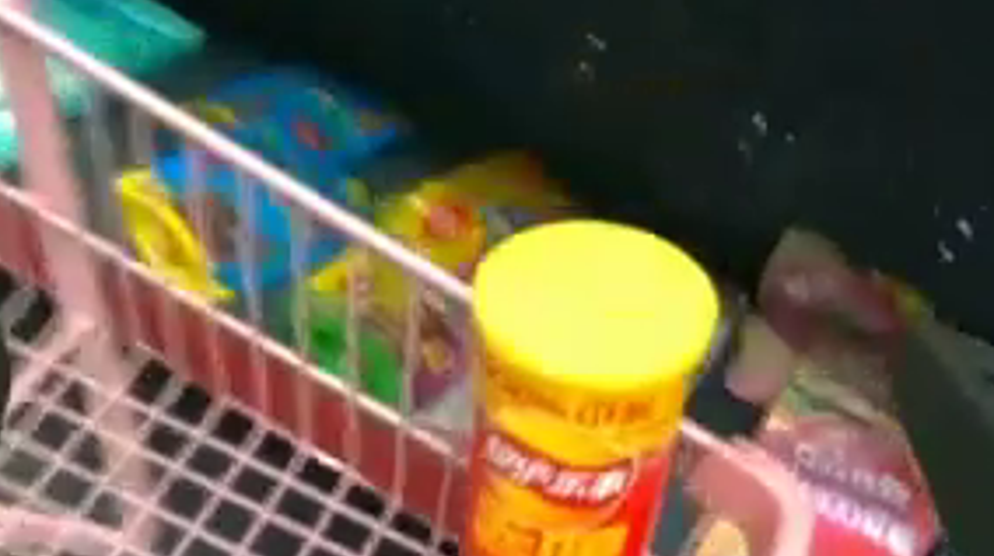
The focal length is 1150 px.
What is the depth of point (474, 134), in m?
0.854
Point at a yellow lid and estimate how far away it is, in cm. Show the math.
Location: (596, 298)
Edge pixels: (474, 307), (715, 307)
Size in the image = 715 − 474 = 241 px
Actual size ≈ 6.9 cm
Depth = focal length × actual size ÷ size in the image = 1150 × 6.9 ÷ 241 = 32.9 cm
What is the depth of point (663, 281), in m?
0.334
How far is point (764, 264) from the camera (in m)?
0.811
